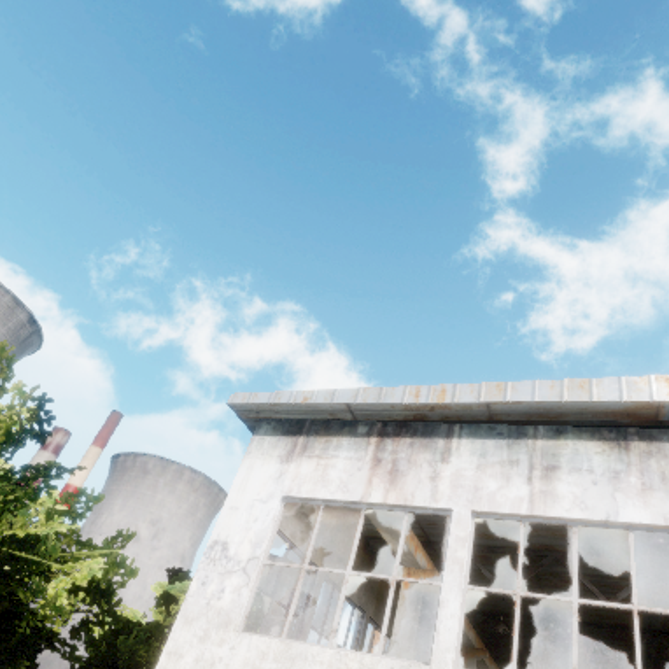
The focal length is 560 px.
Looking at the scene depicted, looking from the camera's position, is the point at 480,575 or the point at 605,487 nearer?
the point at 605,487

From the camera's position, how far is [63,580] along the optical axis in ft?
53.7

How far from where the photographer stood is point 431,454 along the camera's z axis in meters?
11.4

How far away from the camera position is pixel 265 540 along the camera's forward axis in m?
11.6

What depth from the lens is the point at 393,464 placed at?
38.0 ft

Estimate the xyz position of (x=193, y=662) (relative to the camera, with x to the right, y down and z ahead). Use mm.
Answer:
(-2417, 5902, 10501)

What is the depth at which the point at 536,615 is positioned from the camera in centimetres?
2106

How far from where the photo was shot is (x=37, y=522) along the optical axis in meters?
16.5

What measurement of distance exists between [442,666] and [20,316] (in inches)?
3366

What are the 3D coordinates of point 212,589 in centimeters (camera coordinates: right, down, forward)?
(-225, 497, 1131)

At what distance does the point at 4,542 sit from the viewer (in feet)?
51.1

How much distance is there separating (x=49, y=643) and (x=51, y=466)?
24.1 ft

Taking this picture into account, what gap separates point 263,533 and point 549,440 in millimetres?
6051

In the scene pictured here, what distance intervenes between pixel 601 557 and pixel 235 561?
34.5 feet

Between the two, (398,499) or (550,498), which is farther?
(398,499)

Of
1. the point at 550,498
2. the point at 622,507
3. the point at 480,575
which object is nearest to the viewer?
the point at 622,507

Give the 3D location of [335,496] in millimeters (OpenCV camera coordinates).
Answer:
(110, 3361, 11631)

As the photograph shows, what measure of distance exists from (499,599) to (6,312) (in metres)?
78.4

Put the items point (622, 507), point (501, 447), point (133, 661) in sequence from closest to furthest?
point (622, 507) < point (501, 447) < point (133, 661)

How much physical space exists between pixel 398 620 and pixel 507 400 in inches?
260

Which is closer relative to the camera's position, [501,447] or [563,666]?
[501,447]

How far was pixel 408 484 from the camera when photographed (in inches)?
440

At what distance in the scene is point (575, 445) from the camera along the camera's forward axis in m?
10.3
